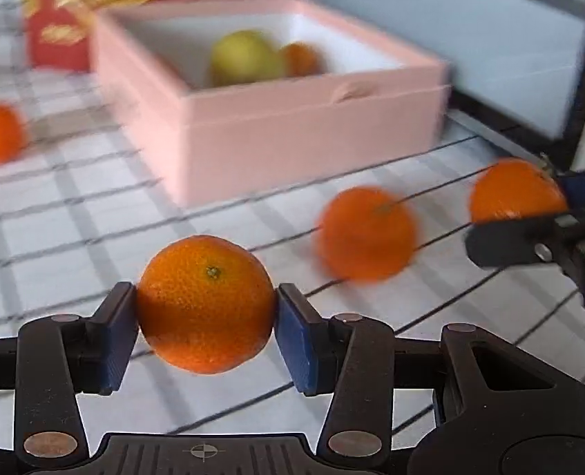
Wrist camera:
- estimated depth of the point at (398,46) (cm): 36.5
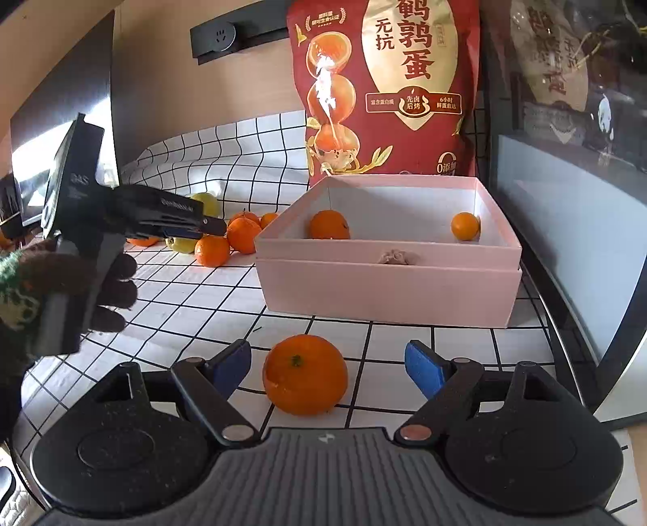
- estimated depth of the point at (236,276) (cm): 31.6
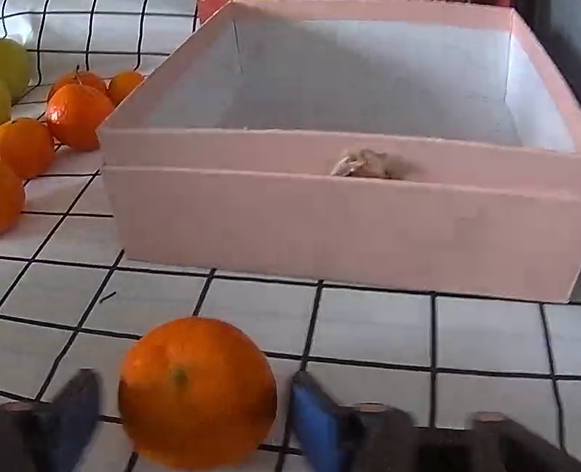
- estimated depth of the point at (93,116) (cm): 31.5
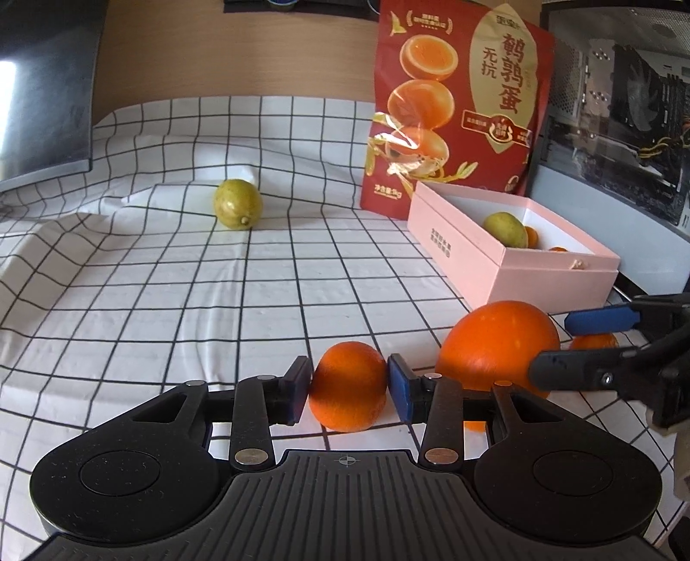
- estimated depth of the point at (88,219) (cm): 30.6
